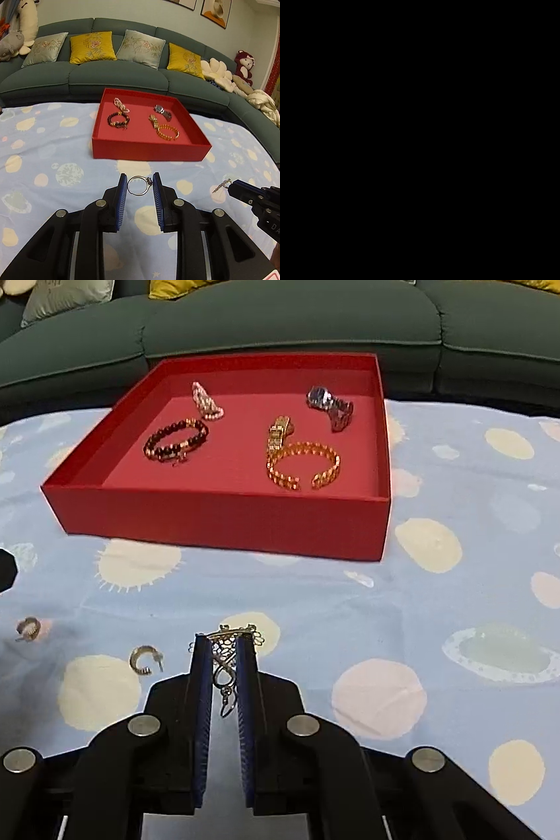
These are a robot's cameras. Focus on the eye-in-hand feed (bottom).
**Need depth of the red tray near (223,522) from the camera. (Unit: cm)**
25.0

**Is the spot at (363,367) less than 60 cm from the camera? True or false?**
true

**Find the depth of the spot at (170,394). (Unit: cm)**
43.8

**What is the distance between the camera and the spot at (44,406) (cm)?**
101.3

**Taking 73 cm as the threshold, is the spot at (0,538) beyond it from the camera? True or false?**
false

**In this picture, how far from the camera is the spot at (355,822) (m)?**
0.056

